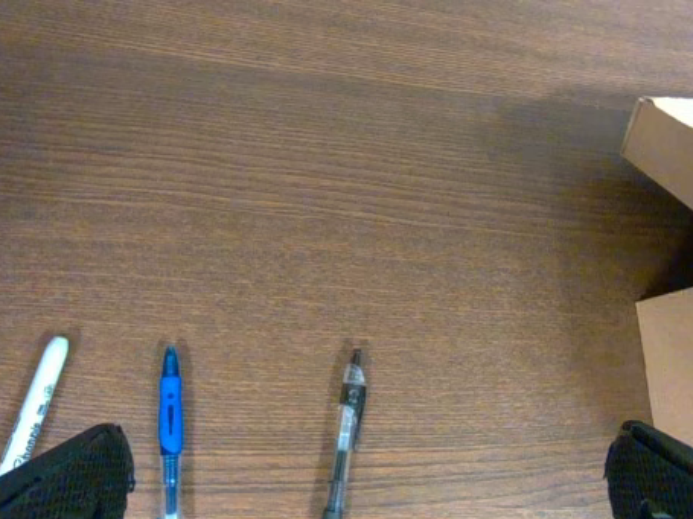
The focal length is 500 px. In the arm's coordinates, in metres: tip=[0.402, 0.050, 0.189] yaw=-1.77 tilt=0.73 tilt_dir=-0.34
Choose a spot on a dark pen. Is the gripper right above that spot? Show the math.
Dark pen: pixel (354, 379)
Where the gripper would land: (331, 421)
Error right in the picture ≈ 0.012 m
Error up in the picture ≈ 0.024 m
Picture right, in the arm's axes = (cos(yaw), sin(yaw)) = (cos(-1.77), sin(-1.77)) = (-0.198, -0.980)
Picture up, in the arm's axes = (-sin(yaw), cos(yaw)) = (0.980, -0.198)
Move = error right · picture right + error up · picture up = 0.012 · (-0.198, -0.980) + 0.024 · (0.980, -0.198) = (0.021, -0.017) m
Goal = tip + move = (0.402, 0.050) + (0.021, -0.017) = (0.423, 0.033) m
Length of the move = √(0.021² + (-0.017)²) = 0.027 m
Lined up (within 0.02 m)? 0.027 ≥ 0.02, so no
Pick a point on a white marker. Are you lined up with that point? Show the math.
White marker: pixel (22, 442)
Where the gripper would land: (331, 421)
Error right in the picture ≈ -0.158 m
Error up in the picture ≈ -0.011 m
Picture right, in the arm's axes = (cos(yaw), sin(yaw)) = (cos(-1.77), sin(-1.77)) = (-0.198, -0.980)
Picture up, in the arm's axes = (-sin(yaw), cos(yaw)) = (0.980, -0.198)
Move = error right · picture right + error up · picture up = -0.158 · (-0.198, -0.980) + (-0.011) · (0.980, -0.198) = (0.021, 0.157) m
Goal = tip + move = (0.402, 0.050) + (0.021, 0.157) = (0.423, 0.207) m
Length of the move = √(0.021² + 0.157²) = 0.158 m
Lined up (within 0.02 m)? 0.158 ≥ 0.02, so no
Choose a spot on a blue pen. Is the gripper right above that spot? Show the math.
Blue pen: pixel (171, 385)
Where the gripper would land: (331, 421)
Error right in the picture ≈ -0.088 m
Error up in the picture ≈ 0.018 m
Picture right, in the arm's axes = (cos(yaw), sin(yaw)) = (cos(-1.77), sin(-1.77)) = (-0.198, -0.980)
Picture up, in the arm's axes = (-sin(yaw), cos(yaw)) = (0.980, -0.198)
Move = error right · picture right + error up · picture up = -0.088 · (-0.198, -0.980) + 0.018 · (0.980, -0.198) = (0.035, 0.083) m
Goal = tip + move = (0.402, 0.050) + (0.035, 0.083) = (0.437, 0.133) m
Length of the move = √(0.035² + 0.083²) = 0.090 m
Lined up (within 0.02 m)? 0.090 ≥ 0.02, so no
